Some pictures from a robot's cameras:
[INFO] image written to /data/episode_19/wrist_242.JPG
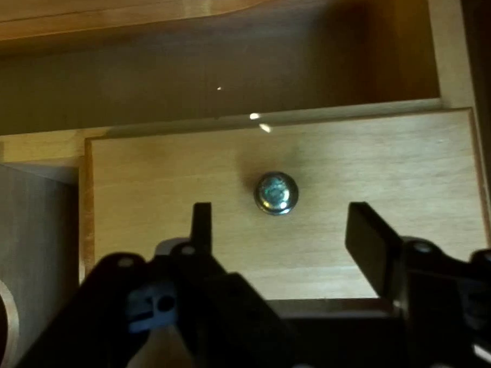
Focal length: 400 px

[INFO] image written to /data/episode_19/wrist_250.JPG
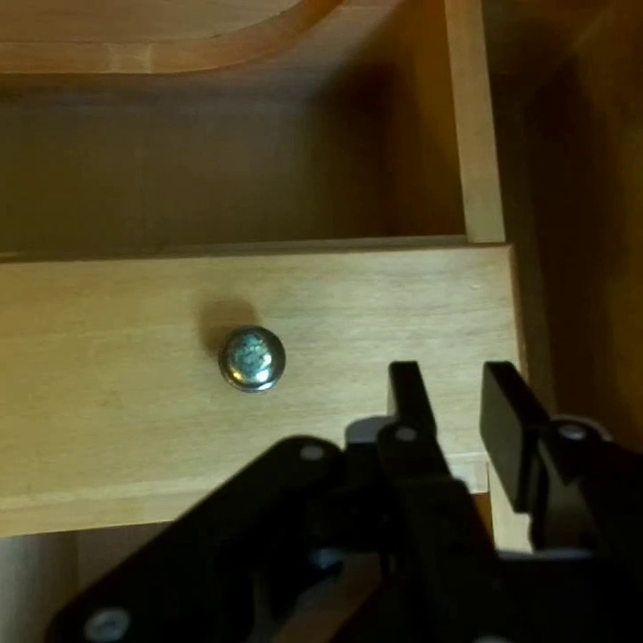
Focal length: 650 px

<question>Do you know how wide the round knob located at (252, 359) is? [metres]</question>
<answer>0.022 m</answer>
